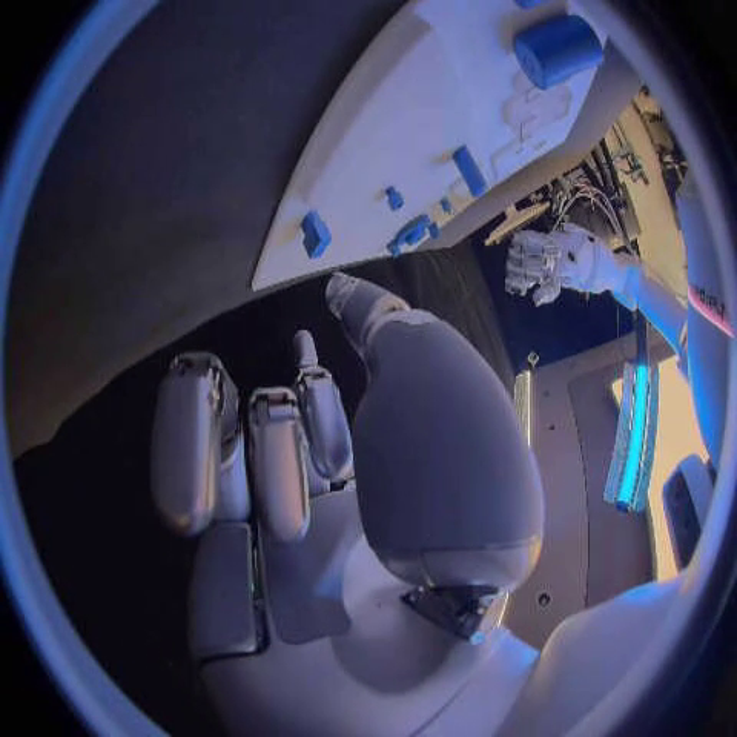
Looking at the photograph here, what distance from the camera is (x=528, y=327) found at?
2.144 meters

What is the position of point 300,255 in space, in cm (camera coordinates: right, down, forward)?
(-6.6, -9.4, 19.9)

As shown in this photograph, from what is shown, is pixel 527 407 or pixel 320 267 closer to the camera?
pixel 320 267

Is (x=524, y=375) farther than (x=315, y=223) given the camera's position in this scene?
Yes

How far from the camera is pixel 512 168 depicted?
0.216m

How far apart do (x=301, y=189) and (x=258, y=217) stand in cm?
3.9

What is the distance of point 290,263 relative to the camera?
20.1cm

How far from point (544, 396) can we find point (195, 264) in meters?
2.775

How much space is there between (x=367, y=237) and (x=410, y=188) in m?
0.090

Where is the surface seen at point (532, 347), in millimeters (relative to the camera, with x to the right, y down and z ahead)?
(2221, -208, 2181)

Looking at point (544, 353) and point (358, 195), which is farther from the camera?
point (544, 353)

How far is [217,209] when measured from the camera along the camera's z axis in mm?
95

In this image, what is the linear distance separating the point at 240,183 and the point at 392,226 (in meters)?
0.213

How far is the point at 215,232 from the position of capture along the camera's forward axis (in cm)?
10.8

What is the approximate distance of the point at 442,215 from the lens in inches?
12.76

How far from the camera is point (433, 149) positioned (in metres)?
0.119

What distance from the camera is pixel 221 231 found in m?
0.111
